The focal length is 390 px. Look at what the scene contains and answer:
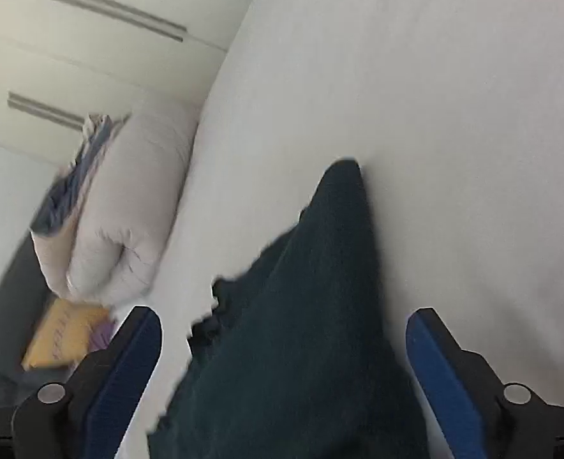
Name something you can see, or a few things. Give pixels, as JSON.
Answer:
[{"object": "sweater", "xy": [293, 403]}]

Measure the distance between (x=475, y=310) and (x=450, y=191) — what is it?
63 mm

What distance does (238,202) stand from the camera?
0.556 m

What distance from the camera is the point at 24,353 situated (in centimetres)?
146.3

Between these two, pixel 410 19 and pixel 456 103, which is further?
pixel 410 19

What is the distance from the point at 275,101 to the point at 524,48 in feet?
1.356

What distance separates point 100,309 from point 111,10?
64.80 inches

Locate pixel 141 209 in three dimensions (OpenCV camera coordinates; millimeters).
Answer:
(-440, -61, 1202)

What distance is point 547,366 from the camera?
11.6cm

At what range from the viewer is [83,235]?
1201 millimetres

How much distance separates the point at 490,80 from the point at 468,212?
0.231ft

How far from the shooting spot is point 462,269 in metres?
0.170

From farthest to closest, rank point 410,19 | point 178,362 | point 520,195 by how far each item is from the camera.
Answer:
1. point 178,362
2. point 410,19
3. point 520,195

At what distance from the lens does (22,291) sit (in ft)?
5.385

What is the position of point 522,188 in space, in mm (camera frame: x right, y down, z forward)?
(101, -17, 146)

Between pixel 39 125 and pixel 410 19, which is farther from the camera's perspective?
pixel 39 125

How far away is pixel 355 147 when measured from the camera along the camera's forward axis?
0.295 meters

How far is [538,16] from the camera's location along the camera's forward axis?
14.6cm
